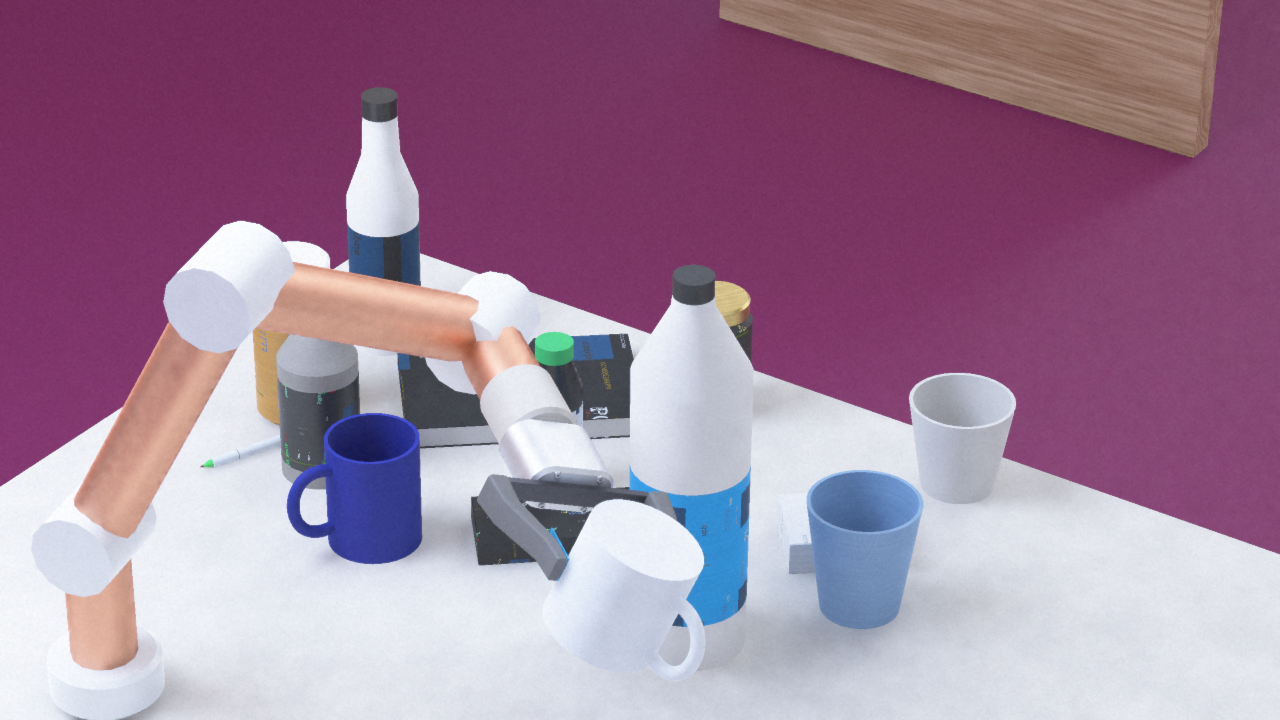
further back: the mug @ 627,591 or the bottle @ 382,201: bottle
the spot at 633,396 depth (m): 2.5
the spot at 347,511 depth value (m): 2.7
